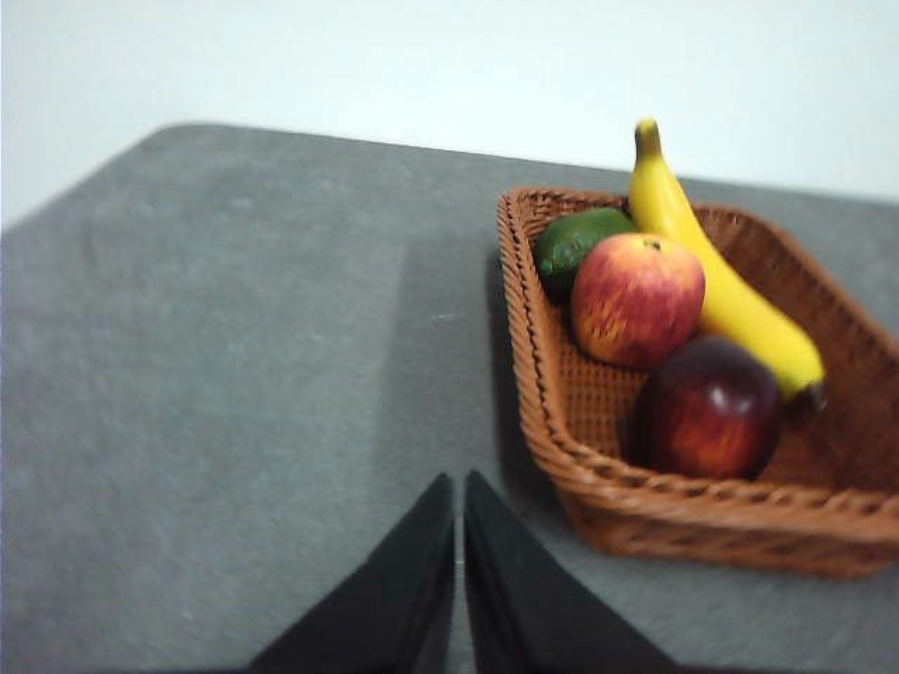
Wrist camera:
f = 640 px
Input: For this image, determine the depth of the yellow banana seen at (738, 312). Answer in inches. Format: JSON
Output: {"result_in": 14.1}
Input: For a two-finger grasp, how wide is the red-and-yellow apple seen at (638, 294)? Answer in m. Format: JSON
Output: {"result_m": 0.065}
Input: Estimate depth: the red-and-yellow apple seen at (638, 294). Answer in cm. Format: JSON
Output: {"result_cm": 32.5}
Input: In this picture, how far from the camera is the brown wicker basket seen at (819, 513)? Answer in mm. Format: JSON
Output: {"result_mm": 213}
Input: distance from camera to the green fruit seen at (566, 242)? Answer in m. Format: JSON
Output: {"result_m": 0.387}
